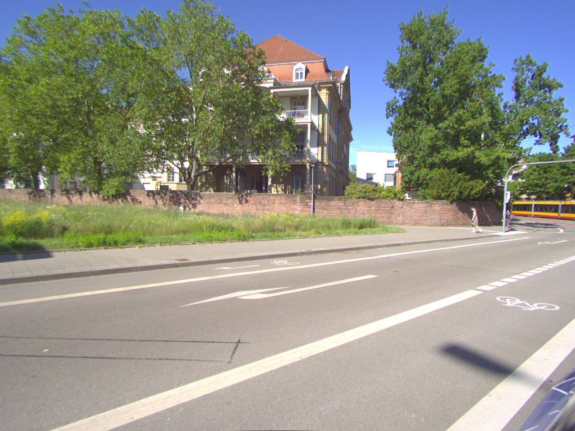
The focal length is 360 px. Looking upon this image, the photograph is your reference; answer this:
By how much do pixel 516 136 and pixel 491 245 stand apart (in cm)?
2210

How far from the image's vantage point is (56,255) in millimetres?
9282

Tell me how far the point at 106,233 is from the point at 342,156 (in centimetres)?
4603

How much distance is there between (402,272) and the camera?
8830 mm

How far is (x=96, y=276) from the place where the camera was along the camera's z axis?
785 cm

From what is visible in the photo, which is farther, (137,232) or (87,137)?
(87,137)

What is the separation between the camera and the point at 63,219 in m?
12.0

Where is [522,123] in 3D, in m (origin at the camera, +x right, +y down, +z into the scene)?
(20.72, -7.81, 32.02)

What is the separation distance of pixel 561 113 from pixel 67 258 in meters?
40.0

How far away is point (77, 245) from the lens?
10367mm

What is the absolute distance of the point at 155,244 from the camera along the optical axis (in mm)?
11737

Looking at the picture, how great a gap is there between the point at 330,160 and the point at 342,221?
82.4ft

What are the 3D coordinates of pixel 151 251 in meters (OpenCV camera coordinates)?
(-4.04, 1.04, 10.45)

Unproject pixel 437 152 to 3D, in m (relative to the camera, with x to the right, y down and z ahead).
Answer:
(14.19, -5.72, 34.22)

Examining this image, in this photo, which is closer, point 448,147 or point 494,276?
point 494,276

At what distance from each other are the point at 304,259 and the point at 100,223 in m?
7.31

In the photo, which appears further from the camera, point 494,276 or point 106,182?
point 106,182

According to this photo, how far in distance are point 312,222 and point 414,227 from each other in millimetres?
10314

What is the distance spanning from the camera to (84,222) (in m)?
12.2

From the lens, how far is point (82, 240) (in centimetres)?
1055

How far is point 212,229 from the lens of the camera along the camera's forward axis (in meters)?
15.0

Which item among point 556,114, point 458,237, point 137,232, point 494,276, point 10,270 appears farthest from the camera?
point 556,114

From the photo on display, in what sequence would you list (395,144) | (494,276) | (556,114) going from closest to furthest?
(494,276)
(556,114)
(395,144)
